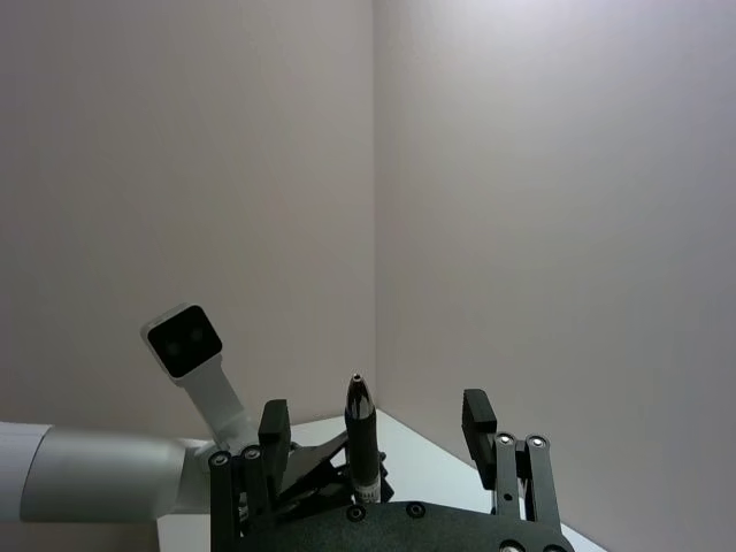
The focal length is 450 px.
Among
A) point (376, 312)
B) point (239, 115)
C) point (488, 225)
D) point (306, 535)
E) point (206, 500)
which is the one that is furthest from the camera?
point (376, 312)

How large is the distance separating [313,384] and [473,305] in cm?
41.3

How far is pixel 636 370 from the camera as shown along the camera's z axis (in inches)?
20.43

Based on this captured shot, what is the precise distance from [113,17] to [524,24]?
63.0 centimetres

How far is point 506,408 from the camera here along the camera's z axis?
0.70 m

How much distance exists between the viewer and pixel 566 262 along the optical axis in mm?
590

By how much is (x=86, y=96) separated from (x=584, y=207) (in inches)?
29.78

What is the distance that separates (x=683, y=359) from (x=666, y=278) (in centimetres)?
8.6

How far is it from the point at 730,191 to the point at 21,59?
0.92 m

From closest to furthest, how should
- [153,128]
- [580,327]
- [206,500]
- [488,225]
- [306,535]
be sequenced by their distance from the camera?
1. [306,535]
2. [206,500]
3. [580,327]
4. [488,225]
5. [153,128]

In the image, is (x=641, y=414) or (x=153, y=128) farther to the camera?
(x=153, y=128)

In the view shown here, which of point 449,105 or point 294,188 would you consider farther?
point 294,188

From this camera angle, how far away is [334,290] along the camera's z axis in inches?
38.16

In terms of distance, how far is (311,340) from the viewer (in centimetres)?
96.1

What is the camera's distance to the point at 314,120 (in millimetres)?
895

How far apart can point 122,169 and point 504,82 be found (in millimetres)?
621

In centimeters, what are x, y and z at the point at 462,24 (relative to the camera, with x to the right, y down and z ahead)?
(15.2, -39.5, 70.4)

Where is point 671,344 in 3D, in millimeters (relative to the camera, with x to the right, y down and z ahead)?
(329, 73, 484)

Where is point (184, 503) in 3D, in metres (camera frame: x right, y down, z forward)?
(-0.163, 0.204, 0.404)

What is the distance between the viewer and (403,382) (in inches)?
37.90

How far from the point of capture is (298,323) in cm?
94.1

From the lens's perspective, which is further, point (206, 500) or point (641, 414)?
point (641, 414)

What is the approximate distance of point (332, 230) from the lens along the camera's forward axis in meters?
0.95
